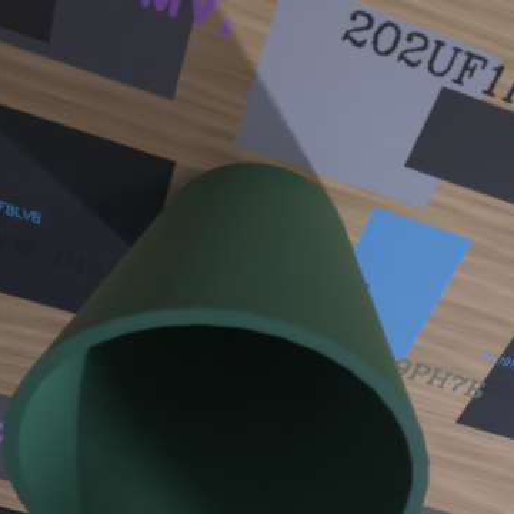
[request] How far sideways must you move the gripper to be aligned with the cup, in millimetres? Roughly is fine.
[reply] left by 10mm
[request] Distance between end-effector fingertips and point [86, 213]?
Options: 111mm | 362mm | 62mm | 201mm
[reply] 111mm
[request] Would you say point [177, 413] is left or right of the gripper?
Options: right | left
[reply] left
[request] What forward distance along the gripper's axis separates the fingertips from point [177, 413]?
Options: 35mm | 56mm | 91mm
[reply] 56mm
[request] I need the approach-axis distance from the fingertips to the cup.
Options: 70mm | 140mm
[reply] 70mm
